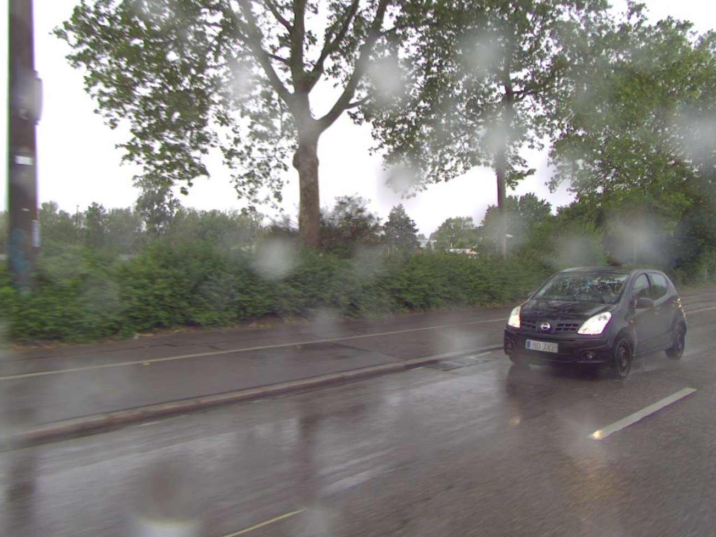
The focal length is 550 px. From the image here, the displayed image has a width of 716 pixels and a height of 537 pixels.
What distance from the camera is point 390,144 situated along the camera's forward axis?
17.3 meters

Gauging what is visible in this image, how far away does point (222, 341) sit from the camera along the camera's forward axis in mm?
9062

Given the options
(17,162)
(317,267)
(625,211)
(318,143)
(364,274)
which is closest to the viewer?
(17,162)

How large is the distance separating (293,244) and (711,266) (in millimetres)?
30928

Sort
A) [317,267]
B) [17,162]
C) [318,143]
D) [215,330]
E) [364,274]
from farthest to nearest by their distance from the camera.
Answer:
1. [318,143]
2. [364,274]
3. [317,267]
4. [215,330]
5. [17,162]

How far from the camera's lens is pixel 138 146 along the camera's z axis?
11.0 metres

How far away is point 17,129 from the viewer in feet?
27.2

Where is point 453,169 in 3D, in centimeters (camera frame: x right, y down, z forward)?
(422, -429, 2481)

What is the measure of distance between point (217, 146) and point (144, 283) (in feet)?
22.1

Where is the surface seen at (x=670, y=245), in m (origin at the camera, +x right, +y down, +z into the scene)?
(18.09, -1.31, 33.47)

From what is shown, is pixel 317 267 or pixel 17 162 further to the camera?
pixel 317 267

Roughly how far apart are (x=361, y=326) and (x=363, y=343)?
6.84ft

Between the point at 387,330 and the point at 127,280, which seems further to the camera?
the point at 387,330

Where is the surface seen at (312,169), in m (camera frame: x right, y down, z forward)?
(-1.21, -2.50, 14.20)

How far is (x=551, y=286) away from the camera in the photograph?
8765 mm

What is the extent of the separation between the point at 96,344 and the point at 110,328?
0.68m

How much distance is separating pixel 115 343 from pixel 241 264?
321 cm

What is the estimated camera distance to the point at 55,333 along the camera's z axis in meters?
8.48

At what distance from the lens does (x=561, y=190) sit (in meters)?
36.4

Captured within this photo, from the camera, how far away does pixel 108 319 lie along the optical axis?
8.96m

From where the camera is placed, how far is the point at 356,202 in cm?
1489

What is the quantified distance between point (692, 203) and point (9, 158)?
110 ft

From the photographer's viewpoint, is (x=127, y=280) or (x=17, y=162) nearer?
(x=17, y=162)
